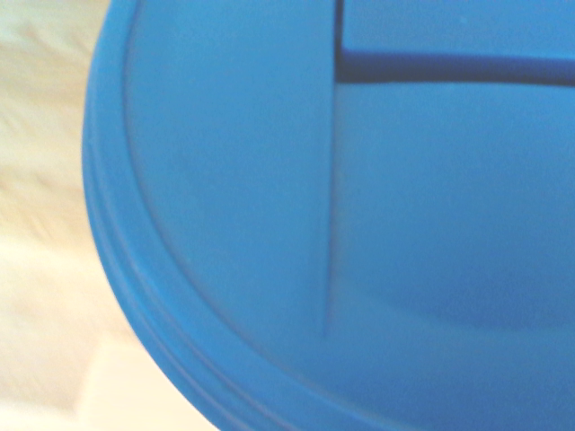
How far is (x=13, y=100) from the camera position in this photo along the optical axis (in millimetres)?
391

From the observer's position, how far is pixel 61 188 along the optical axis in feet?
1.217

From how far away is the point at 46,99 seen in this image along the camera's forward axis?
39.4cm

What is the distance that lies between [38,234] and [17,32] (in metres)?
0.164

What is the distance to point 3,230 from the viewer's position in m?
0.357

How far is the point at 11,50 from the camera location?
40.5cm

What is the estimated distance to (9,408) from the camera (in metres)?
0.324

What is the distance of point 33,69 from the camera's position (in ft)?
1.317

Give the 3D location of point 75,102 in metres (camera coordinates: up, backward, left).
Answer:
(0.078, -0.395, 0.153)

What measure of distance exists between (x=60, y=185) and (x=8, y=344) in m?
0.107

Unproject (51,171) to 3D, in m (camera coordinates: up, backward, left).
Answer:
(0.026, -0.375, 0.162)

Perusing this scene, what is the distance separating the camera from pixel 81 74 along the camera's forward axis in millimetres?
404
